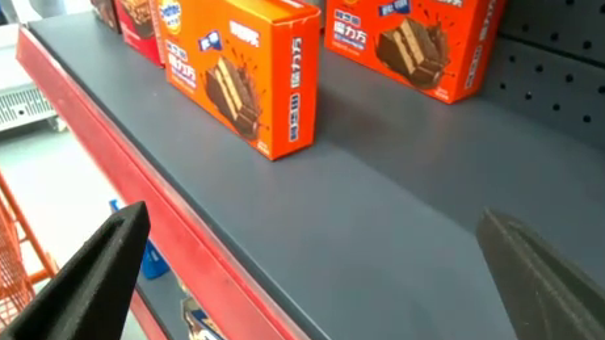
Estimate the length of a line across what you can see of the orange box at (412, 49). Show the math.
Actual size ≈ 17.8 cm
Edges: (330, 49), (490, 49)
Size in the image = 490 − 330 = 160 px
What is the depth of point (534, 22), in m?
0.371
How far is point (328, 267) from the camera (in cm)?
26.7
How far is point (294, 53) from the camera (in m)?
0.297
